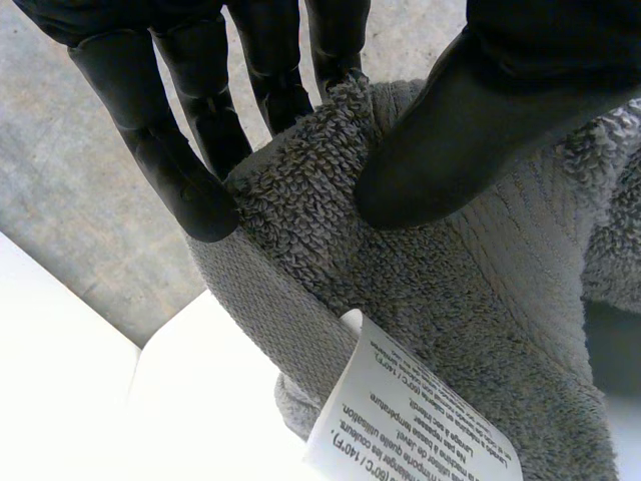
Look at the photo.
What depth does the camera see point (136,249) at? Roughly is fine.
=> 693 millimetres
What depth does the camera see point (177,337) at? Roughly is fine.
=> 642 millimetres
the camera and point (47,301) more than 340 millimetres apart? (Y/N)
=> Y
What's the camera's distance to point (63,320)? Roughly is fine.
=> 600 millimetres
Not the pixel distance, the real one: how far is point (63,320) from point (47,301)? Roughly is fine.
=> 39 millimetres
Point (163,363) is less than 1200 millimetres from camera, true? (Y/N)
=> Y
Along the viewing direction, how far away is point (28,93)? Roughly is fine.
=> 591 millimetres
How far does point (26,274) lie from the point of view of this shot? Roughly is fine.
=> 613 millimetres
